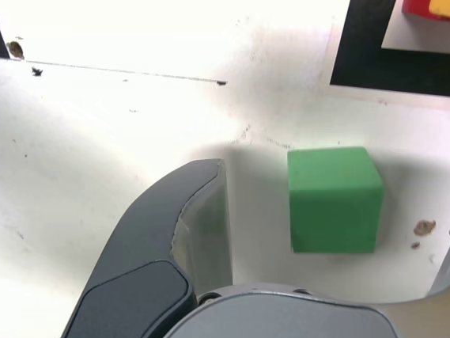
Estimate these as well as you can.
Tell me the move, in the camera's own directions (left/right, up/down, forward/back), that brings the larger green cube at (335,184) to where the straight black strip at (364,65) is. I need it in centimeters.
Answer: right: 1.5 cm / up: 5.4 cm / forward: 0.4 cm
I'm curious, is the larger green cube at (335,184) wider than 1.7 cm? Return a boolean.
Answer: true
